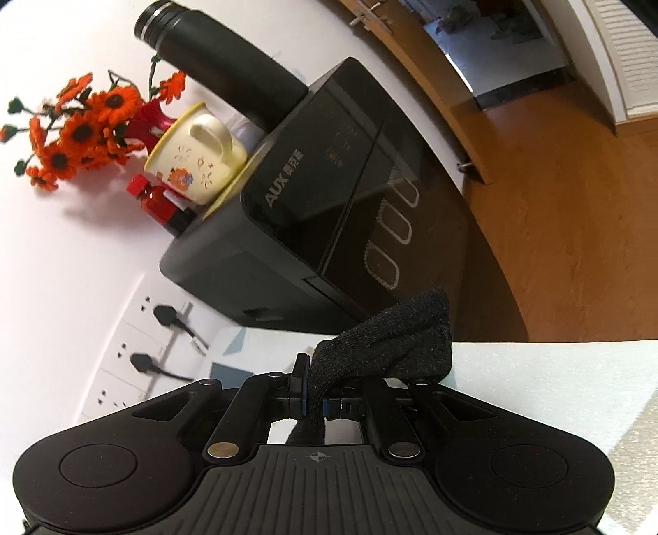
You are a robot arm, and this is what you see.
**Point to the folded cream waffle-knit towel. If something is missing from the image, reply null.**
null

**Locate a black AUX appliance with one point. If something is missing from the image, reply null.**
(329, 198)

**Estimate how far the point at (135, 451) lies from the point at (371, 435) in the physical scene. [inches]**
2.1

